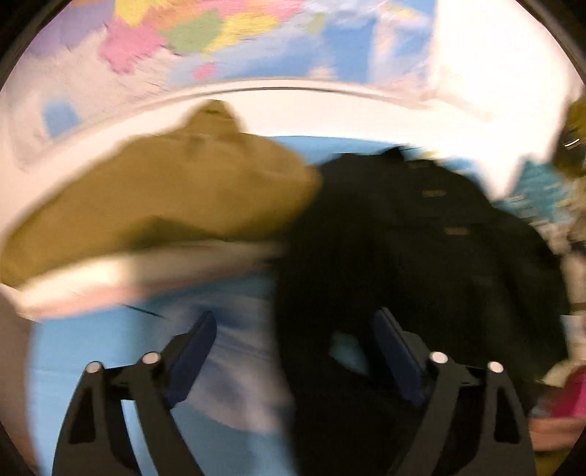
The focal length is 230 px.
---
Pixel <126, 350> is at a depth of 7.4 in.
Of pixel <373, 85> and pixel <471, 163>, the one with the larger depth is pixel <471, 163>.
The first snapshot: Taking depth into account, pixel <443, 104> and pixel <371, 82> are 7.6 in apart.
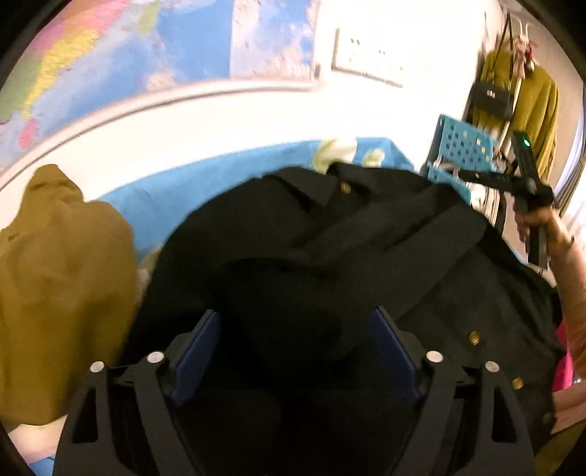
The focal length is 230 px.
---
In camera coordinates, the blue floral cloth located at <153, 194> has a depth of 10.0 in.
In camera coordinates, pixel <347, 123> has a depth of 15.8 in.
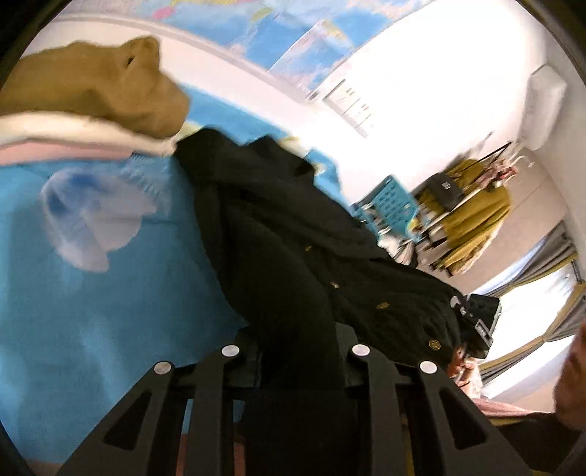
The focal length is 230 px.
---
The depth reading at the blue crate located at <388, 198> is 37.5 in.
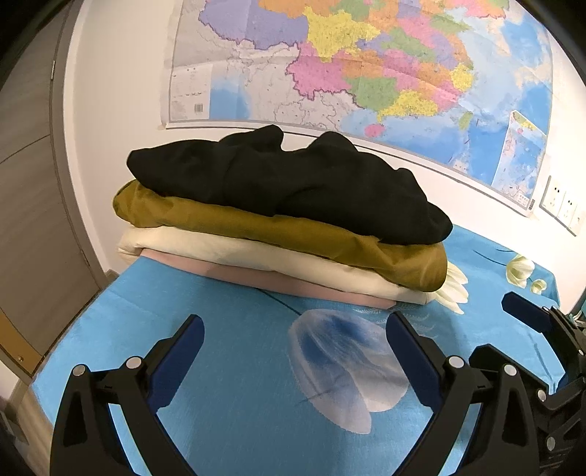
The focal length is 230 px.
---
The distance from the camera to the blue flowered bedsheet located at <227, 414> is 5.8 in.
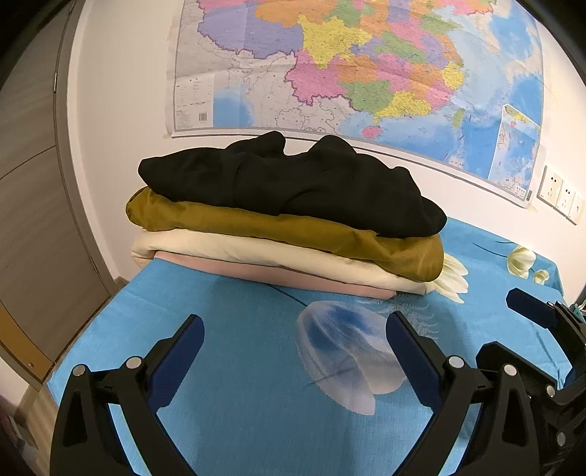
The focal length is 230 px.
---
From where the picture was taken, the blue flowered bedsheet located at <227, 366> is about 7.6 in away.
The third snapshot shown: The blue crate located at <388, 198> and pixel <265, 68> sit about 30.6 in from each other.
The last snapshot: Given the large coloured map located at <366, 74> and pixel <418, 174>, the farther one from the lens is pixel <418, 174>.
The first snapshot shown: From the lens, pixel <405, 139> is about 15.6 in away.
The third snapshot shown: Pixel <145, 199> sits 7.8 in from the camera.
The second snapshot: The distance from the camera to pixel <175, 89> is 7.8 in.
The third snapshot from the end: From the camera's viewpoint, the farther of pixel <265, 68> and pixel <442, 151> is pixel <442, 151>.
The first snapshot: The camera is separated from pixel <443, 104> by 12.9 in.
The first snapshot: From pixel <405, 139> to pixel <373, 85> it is 5.8 in.
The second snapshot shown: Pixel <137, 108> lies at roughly 7.2 in from the camera.
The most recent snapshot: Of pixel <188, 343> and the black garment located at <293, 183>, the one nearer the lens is pixel <188, 343>.
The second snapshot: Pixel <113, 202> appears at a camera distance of 8.7 in.
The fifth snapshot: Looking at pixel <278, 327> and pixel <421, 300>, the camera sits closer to pixel <278, 327>.
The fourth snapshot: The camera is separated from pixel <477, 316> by 10.1 in.
